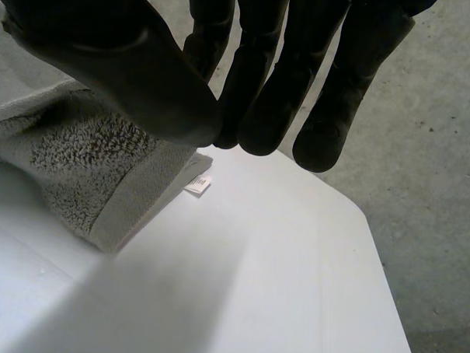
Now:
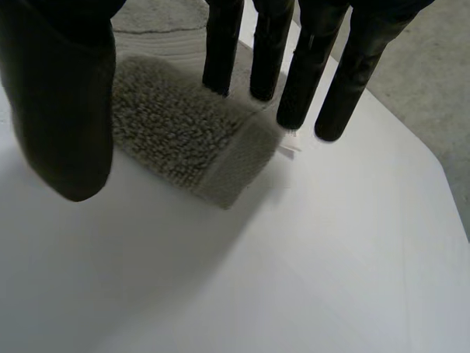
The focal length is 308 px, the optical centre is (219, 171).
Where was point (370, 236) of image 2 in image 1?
[289, 321]
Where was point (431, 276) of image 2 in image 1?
[349, 340]
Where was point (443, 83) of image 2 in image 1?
[349, 148]
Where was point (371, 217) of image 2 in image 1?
[291, 301]
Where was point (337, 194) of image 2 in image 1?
[259, 290]
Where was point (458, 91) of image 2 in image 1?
[361, 153]
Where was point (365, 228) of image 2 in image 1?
[285, 314]
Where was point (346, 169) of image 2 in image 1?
[268, 260]
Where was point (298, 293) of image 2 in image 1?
out of view
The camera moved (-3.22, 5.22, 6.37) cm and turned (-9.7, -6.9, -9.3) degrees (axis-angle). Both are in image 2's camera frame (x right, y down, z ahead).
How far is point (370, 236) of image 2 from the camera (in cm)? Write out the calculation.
Same point in image 1: (289, 321)
Lens distortion: small
With the camera's turn undone = (289, 321) rotated by (9.7, 6.9, 9.3) degrees = (302, 276)
Parallax in x = 302 - 370 = -68 px
Pixels from centre = 302 - 219 = 83 px
Depth = (focal length · move right - pixels from centre · move ahead) / parallax = (308 · (-3.22) - 83 · 6.37) / (-68) = (-991.76 - 528.71) / (-68) = -1520.47 / (-68) = 22.4 cm
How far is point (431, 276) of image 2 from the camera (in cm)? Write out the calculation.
Same point in image 1: (349, 340)
Lens distortion: small
With the camera's turn undone = (349, 340) rotated by (9.7, 6.9, 9.3) degrees = (358, 305)
Parallax in x = 358 - 431 = -73 px
Pixels from centre = 358 - 219 = 139 px
Depth = (focal length · move right - pixels from centre · move ahead) / parallax = (308 · (-3.22) - 139 · 6.37) / (-73) = (-991.76 - 885.43) / (-73) = -1877.19 / (-73) = 25.7 cm
